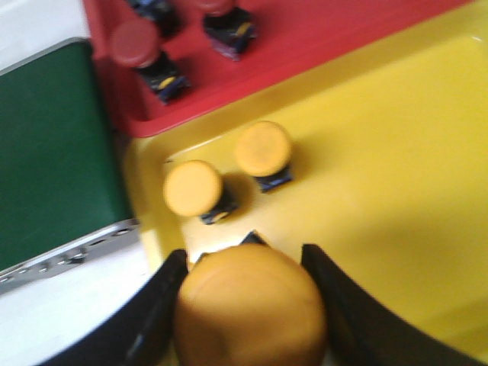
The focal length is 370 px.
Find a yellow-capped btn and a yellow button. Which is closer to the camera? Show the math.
Yellow-capped btn: pixel (249, 309), depth ≈ 8.5 cm
Yellow button: pixel (263, 149), depth ≈ 25.1 cm
Comparison: 8.5 < 25.1
Closer: yellow-capped btn
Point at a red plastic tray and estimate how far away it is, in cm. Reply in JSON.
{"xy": [302, 33], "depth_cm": 34.0}
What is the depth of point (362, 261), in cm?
29.4
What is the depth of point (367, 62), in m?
0.314
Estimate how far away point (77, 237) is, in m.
0.267
